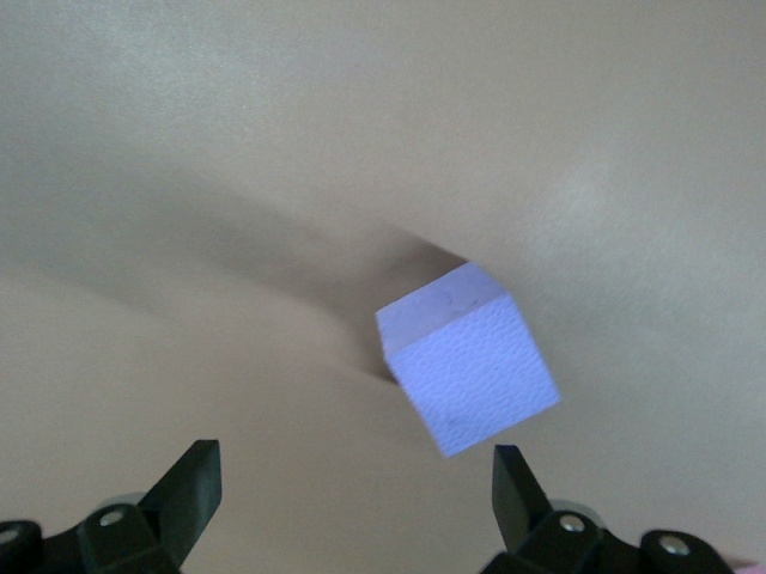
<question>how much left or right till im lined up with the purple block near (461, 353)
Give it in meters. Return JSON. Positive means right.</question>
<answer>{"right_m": 0.043}</answer>
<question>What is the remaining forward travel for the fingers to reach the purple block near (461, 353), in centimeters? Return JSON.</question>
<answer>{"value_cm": 4.0}</answer>
